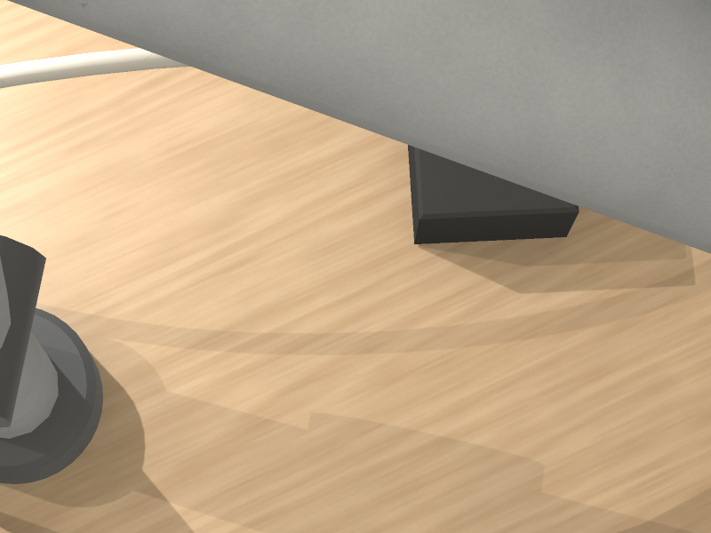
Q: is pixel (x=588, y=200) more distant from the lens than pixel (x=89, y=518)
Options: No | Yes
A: No
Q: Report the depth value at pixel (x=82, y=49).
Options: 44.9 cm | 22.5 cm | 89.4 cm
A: 89.4 cm
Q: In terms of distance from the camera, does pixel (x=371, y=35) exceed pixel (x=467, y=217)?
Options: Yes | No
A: No
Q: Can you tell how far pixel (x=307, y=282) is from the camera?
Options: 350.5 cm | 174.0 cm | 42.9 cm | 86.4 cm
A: 86.4 cm
